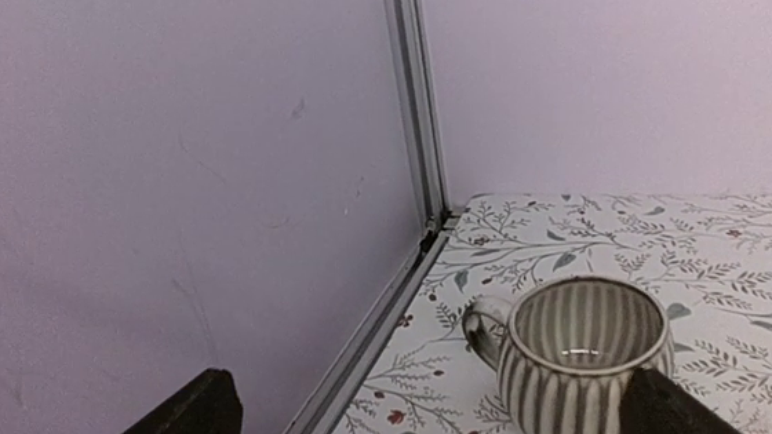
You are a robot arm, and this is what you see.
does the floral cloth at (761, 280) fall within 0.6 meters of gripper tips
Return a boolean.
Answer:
true
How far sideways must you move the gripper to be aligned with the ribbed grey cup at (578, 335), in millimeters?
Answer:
right by 91 millimeters
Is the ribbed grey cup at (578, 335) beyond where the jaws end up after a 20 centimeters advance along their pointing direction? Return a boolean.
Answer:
false
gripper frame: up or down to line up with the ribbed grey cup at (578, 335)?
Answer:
down
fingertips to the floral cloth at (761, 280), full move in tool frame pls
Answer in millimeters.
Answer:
right by 282 millimeters / down by 142 millimeters / forward by 188 millimeters
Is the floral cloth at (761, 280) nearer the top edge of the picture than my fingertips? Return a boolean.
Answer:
true
